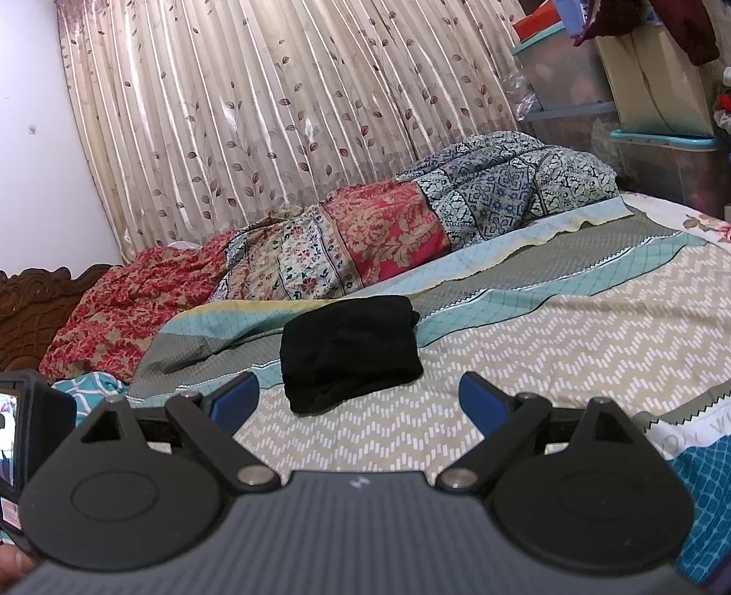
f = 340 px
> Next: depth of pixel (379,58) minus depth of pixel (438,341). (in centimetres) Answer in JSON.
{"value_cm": 62.2}
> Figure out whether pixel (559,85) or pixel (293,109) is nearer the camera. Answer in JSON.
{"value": "pixel (559,85)"}
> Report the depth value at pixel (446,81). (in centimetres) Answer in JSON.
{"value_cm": 114.3}
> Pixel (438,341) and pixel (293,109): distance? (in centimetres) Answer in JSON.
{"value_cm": 112.3}
